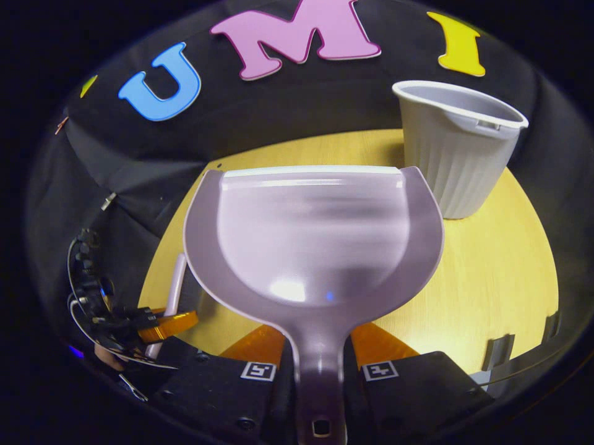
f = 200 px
Q1. What's the range from the camera to the spot at <453, 170>?
a: 0.420 metres
b: 0.209 metres
A1. b: 0.209 metres

Q2. Need depth of the spot at <318, 329> from the camera.
a: 0.054 metres
b: 0.107 metres
A2. b: 0.107 metres

Q3. Between the spot at <318, 231> and the spot at <182, 134>, which is nearer the lens?
a: the spot at <318, 231>
b: the spot at <182, 134>
A3. a: the spot at <318, 231>

Q4. ok so the spot at <308, 287> and the spot at <189, 159>, which one is further away from the camera in this shot
a: the spot at <189, 159>
b: the spot at <308, 287>
A4. a: the spot at <189, 159>

Q5. Would the spot at <195, 207> be more than 0.2 metres from the camera in this shot?
a: Yes
b: No
A5. b: No

Q6. I need the actual distance from the spot at <195, 207> to the spot at <308, 287>, not the on-screen one.
a: 0.118 metres
b: 0.066 metres
A6. a: 0.118 metres

Q7. Could you tell me how far apart the spot at <182, 134> and the spot at <318, 329> really are?
a: 0.683 metres
b: 1.117 metres
A7. a: 0.683 metres

